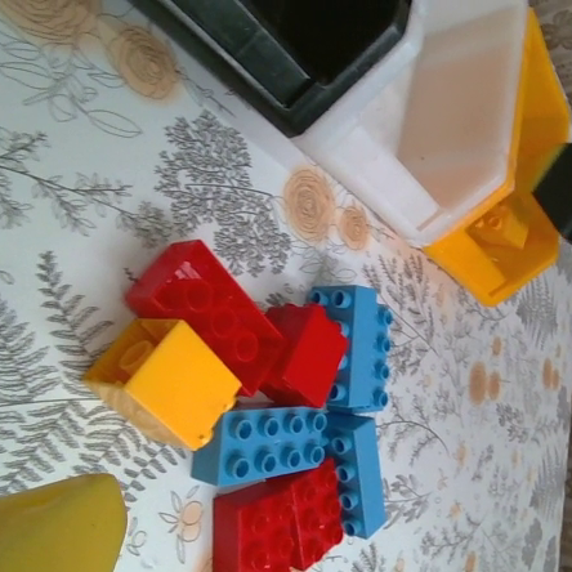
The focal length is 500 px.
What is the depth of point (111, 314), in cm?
19.0
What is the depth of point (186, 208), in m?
0.216
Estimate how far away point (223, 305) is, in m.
0.205
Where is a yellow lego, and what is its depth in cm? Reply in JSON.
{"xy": [157, 374], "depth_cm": 17.2}
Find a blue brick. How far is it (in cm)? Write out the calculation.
Position in the image: (258, 443)
Edges: (258, 408), (260, 479)
Apparent size = sqrt((260 - 258)^2 + (479 - 408)^2) = 71 px
True size ≈ 3.2 cm
Distance = focal length * true size / apparent size = 500 * 3.2 / 71 = 22.5 cm
